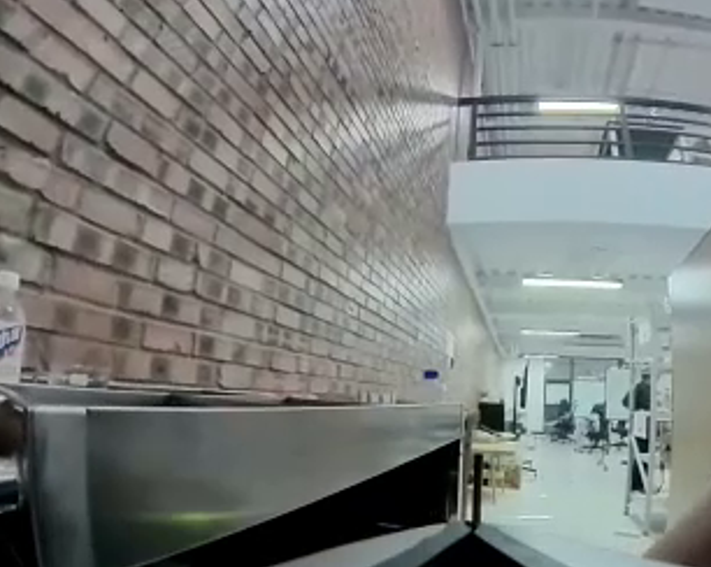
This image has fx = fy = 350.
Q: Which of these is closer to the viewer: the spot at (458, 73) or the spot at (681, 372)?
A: spot at (681, 372)
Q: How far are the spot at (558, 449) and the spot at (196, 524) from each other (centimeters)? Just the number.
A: 494
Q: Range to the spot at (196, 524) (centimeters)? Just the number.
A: 17
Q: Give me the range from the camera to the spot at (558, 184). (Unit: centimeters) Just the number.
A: 259
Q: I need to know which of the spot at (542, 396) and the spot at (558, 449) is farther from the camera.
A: spot at (542, 396)
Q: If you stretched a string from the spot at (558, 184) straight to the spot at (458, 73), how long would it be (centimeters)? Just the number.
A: 171
